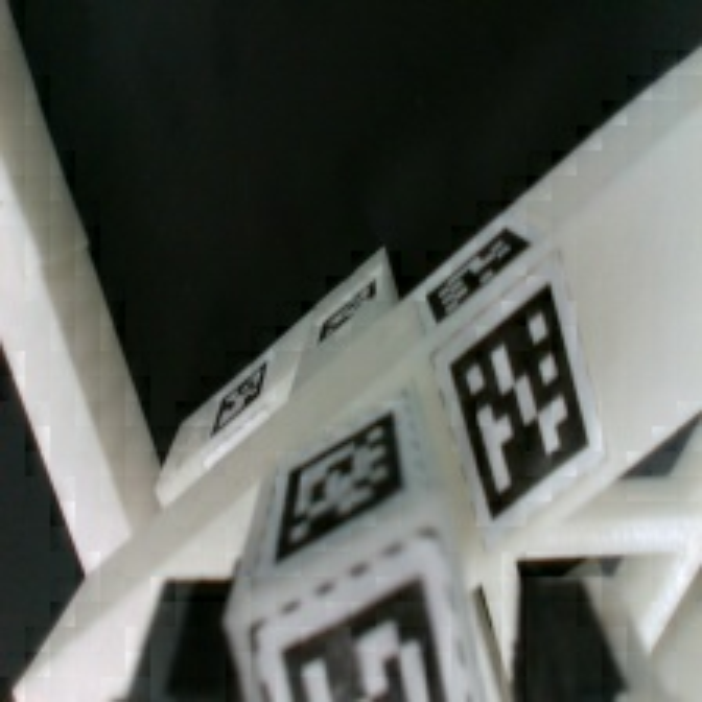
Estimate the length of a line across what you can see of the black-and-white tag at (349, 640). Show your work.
Physical span ≈ 2.6 cm
Edge pixels: (258, 664), (458, 613)
Span in the image = √((458 − 258)² + (664 − 613)²) = 206 px
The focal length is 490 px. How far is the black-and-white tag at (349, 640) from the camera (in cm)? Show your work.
Depth = focal length × physical span / span in the image = 490 × 2.6 / 206 = 6.2 cm
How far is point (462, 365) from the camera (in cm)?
9.3
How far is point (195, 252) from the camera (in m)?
0.19
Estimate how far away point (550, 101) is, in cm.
18.3
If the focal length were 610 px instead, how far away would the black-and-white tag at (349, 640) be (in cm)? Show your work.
Depth = focal length × physical span / span in the image = 610 × 2.6 / 206 = 7.7 cm
